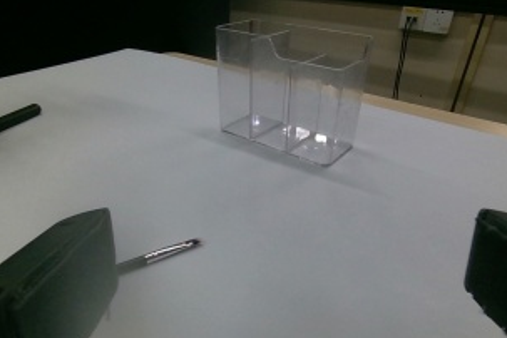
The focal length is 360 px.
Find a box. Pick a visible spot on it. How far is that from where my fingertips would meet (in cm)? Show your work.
Where the fingertips would meet: at (285, 217), depth ~ 11.2 cm
Box: at (293, 67), depth ~ 28.9 cm
Forward = object depth - fingertip depth = 28.9 - 11.2 = 17.7 cm
Right of the fingertips ~ 2.0 cm
Down from the fingertips ~ -10.9 cm
Total distance = sqrt(forward**2 + right**2 + down**2) = sqrt(17.7**2 + 2.0**2 + (-10.9)**2) = 20.9 cm
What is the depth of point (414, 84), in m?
1.394
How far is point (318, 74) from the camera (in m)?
0.278
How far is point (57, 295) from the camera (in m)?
0.064
